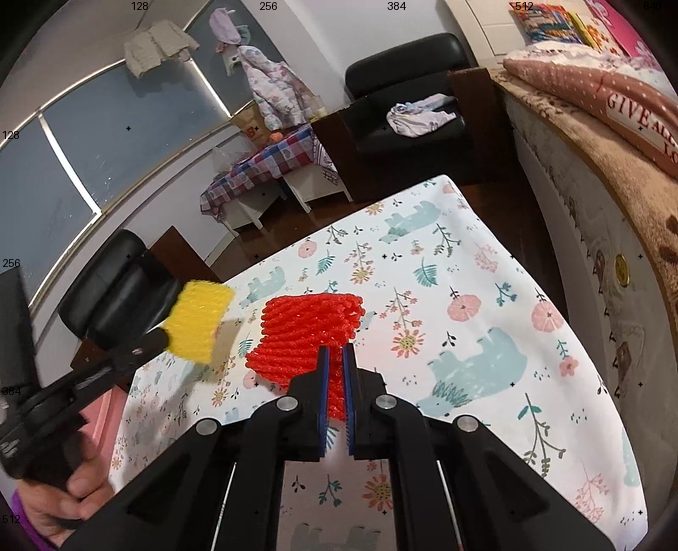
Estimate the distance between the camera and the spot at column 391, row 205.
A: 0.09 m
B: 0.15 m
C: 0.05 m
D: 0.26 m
D: 0.26 m
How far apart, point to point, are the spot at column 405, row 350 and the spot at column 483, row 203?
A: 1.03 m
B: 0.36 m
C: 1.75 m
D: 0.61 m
A: 1.03 m
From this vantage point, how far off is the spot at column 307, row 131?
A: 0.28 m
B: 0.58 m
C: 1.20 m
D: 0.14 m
C: 1.20 m
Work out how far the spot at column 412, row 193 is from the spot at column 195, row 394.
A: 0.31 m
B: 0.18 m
A: 0.31 m
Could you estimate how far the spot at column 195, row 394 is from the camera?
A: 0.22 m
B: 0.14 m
A: 0.22 m
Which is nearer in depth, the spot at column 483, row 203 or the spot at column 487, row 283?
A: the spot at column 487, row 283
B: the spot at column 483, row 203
A: the spot at column 487, row 283
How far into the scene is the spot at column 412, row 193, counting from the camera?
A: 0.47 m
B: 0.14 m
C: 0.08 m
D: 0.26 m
D: 0.26 m
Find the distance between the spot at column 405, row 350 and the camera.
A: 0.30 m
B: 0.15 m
B: 0.15 m
